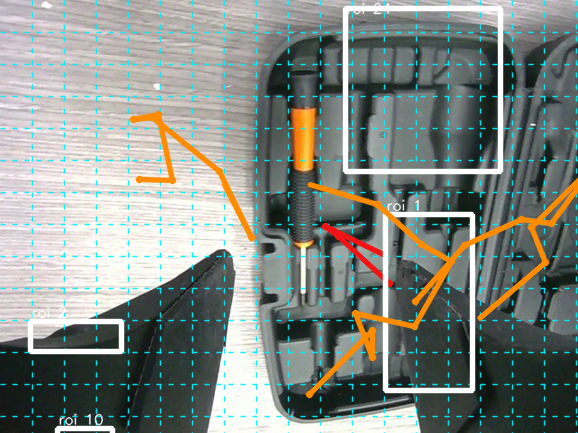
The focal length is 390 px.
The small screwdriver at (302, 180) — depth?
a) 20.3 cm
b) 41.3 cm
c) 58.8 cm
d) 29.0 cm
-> a)
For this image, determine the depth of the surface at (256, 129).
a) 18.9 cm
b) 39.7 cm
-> a)
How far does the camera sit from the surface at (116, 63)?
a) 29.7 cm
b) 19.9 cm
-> b)
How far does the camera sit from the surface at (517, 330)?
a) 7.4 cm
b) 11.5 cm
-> a)
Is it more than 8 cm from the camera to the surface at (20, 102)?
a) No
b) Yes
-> b)
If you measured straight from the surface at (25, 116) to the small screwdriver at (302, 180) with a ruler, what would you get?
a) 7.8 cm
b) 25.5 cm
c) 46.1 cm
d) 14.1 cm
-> d)
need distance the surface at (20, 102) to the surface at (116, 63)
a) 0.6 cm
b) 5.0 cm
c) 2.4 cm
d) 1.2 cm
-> b)
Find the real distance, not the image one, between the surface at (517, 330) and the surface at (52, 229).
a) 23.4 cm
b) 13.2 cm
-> a)
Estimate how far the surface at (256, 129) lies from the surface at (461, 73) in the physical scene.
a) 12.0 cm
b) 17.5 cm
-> a)
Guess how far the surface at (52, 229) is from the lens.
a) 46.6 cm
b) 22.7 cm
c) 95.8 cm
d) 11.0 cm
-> b)
